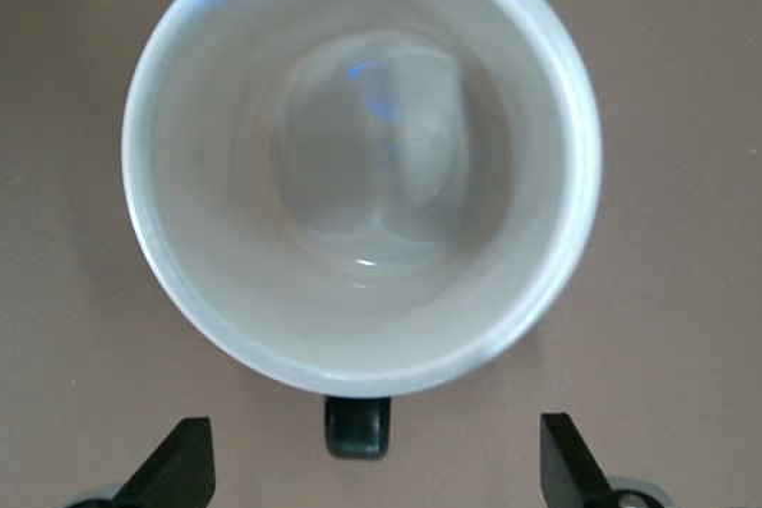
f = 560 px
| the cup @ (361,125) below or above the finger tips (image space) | above |
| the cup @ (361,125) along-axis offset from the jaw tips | 4 cm |
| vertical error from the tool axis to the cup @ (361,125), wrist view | 9 cm up |
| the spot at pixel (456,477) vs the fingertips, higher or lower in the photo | lower |
